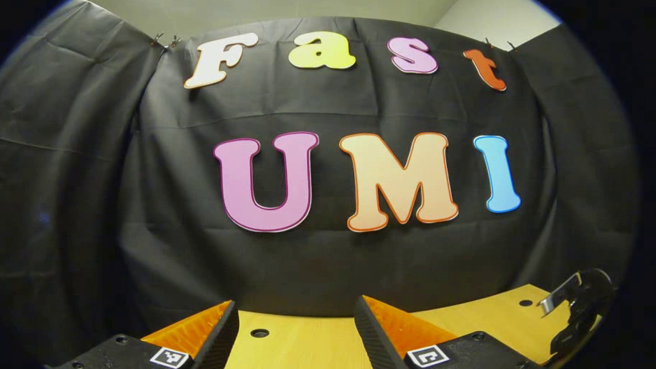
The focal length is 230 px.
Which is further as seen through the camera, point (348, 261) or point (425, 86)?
point (425, 86)

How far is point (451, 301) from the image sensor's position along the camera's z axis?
57.5 cm

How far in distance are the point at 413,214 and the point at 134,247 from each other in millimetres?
847

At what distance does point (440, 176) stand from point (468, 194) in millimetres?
117

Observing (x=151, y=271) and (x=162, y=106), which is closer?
(x=151, y=271)

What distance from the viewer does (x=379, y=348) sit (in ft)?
0.27

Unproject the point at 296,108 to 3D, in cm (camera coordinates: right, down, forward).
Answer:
(-8.8, -26.0, 64.7)

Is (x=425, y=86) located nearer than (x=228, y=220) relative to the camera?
No

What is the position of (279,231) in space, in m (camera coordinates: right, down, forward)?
(-0.130, 0.143, 0.595)

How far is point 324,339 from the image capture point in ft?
1.46

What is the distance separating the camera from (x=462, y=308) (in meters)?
0.55

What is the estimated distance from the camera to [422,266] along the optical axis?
23.40 inches

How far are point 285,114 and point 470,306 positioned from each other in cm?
90.6

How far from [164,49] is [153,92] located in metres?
0.36

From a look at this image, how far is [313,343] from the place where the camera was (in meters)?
0.42

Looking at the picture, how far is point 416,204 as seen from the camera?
2.006 feet

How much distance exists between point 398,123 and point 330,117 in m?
0.20

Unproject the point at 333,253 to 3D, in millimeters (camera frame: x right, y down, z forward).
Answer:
(17, 212, 597)

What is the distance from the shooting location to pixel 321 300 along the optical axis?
588 millimetres

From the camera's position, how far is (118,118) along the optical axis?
50.6 centimetres

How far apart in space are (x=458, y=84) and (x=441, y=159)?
373mm
